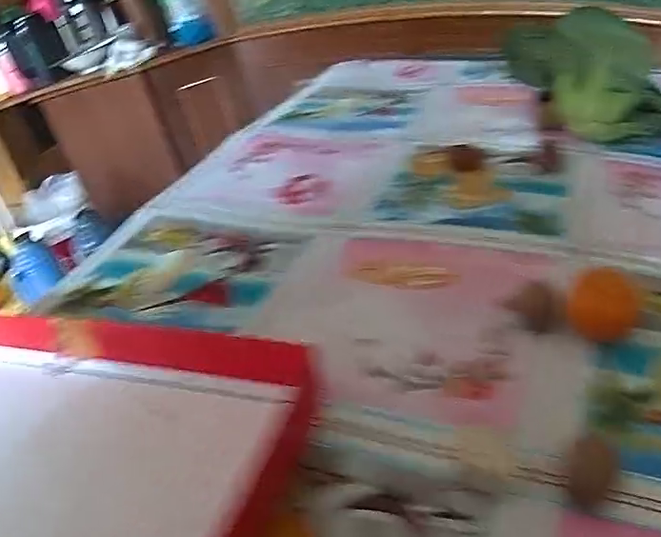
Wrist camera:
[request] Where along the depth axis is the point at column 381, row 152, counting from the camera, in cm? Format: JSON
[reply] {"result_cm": 44}
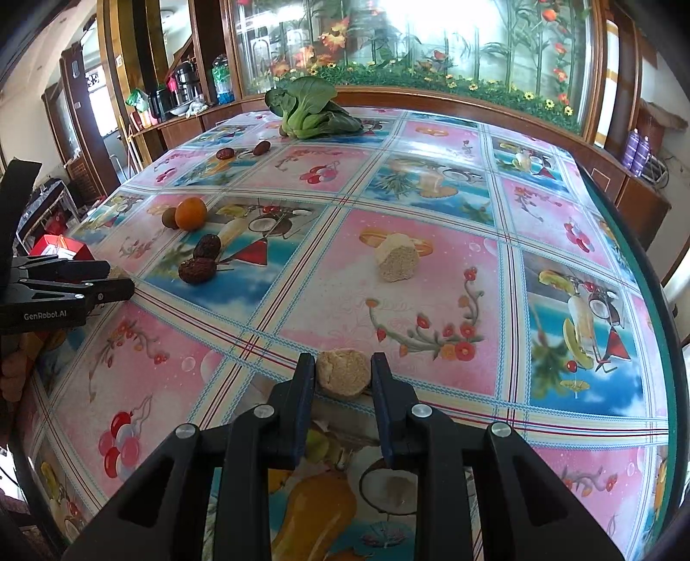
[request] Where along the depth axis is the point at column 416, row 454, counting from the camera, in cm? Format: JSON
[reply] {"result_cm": 6}
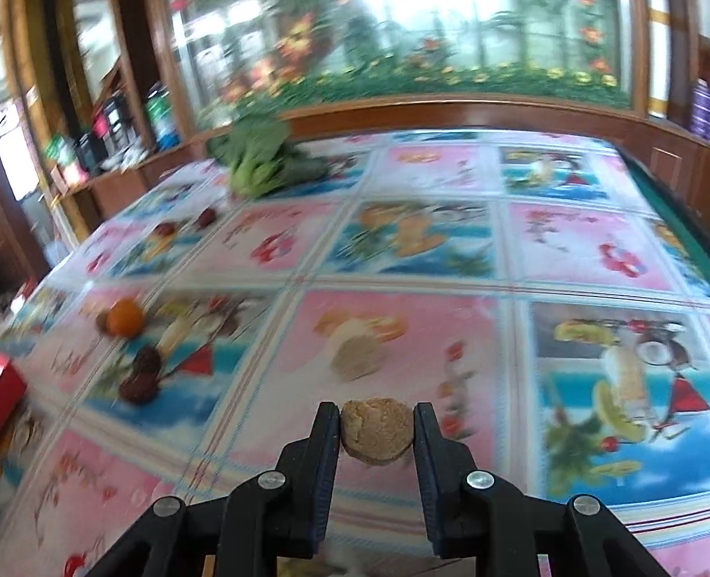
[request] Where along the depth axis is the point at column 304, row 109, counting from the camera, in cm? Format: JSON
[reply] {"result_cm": 116}
